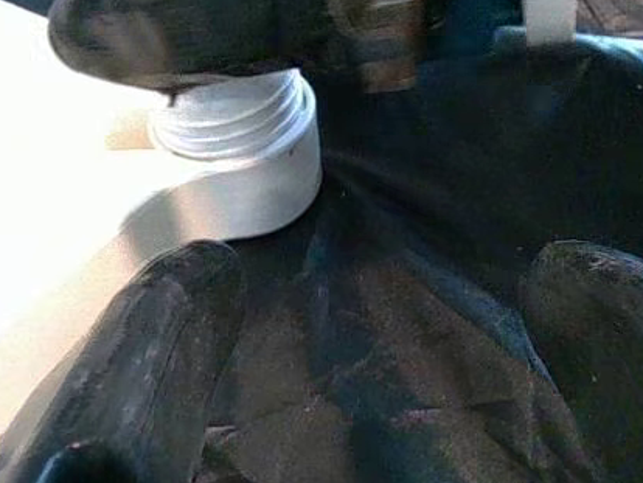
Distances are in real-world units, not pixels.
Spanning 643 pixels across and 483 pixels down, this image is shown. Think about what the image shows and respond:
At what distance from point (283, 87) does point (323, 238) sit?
50 mm

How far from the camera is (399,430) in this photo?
15.6 centimetres

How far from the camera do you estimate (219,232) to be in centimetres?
19.0

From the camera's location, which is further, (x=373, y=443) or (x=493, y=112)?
(x=493, y=112)

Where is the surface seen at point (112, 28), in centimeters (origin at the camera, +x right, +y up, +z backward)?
(-3.8, 3.9, -11.4)

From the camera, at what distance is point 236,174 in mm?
175

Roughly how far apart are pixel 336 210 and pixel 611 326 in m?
0.133

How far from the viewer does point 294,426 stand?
0.529 feet

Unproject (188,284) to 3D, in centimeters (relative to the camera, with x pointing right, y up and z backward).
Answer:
(-1.7, -0.5, -8.1)

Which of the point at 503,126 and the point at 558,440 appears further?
the point at 503,126

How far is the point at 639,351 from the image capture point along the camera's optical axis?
6.9 cm

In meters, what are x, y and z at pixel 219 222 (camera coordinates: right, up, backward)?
(-0.030, 0.006, -0.186)

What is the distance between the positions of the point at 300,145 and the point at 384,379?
0.228 ft

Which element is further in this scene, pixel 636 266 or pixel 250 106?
pixel 250 106

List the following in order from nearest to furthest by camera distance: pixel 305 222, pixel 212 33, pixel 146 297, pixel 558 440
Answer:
pixel 146 297 → pixel 212 33 → pixel 558 440 → pixel 305 222

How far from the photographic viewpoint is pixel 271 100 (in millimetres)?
167

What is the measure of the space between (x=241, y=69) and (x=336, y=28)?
0.88 inches

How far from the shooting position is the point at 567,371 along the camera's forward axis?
0.290 feet

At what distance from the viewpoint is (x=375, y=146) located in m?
0.218

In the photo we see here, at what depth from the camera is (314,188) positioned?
203 millimetres

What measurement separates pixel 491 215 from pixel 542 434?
0.069m

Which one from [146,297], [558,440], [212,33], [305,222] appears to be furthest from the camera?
[305,222]

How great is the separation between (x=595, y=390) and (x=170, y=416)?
0.051 metres
